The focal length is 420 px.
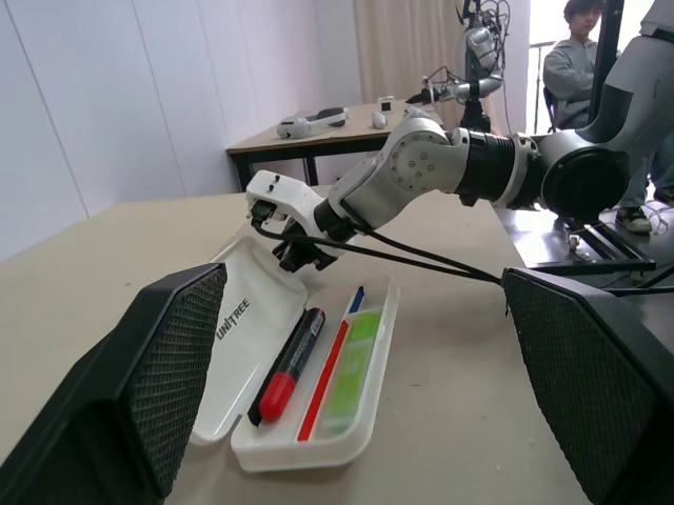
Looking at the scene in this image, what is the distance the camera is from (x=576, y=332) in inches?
2.86

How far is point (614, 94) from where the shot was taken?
12.60 inches

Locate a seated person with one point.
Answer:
[574, 73]

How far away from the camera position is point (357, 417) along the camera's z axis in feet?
0.730

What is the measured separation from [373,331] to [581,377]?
0.792 feet

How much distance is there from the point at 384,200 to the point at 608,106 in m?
0.190

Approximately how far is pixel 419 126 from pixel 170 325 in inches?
11.66

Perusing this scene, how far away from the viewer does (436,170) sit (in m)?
0.336

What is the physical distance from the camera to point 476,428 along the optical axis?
23.3 cm

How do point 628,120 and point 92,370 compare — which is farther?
point 628,120

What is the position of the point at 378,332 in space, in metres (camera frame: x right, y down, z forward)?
(0.030, 0.056, 0.299)

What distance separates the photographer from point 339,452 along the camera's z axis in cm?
21.6

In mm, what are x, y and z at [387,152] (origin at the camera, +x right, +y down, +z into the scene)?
(41, -85, 342)

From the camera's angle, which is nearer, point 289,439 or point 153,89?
point 289,439

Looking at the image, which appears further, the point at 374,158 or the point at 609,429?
the point at 374,158

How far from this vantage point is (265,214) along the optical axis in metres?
0.386

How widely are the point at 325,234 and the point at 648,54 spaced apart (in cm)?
28.3

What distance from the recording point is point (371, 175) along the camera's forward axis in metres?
0.350
